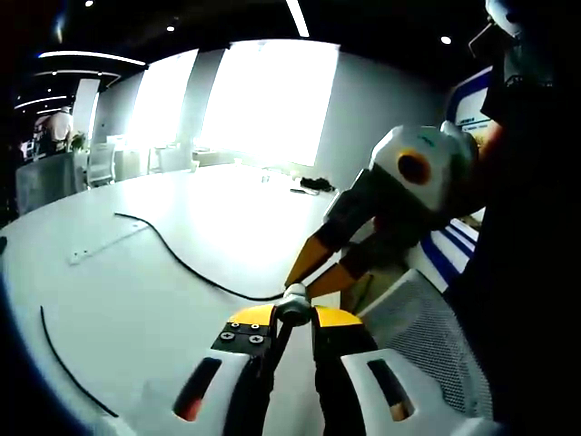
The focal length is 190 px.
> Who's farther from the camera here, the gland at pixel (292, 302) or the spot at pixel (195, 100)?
the spot at pixel (195, 100)
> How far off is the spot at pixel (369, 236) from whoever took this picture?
about 0.161 meters
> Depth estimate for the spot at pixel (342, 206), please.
about 0.168 meters
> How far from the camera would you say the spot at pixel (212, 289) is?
about 0.339 meters
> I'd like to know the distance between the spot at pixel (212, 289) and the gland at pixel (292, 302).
about 0.296 meters
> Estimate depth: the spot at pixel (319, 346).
about 0.069 meters
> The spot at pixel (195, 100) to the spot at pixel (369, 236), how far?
about 3.768 meters
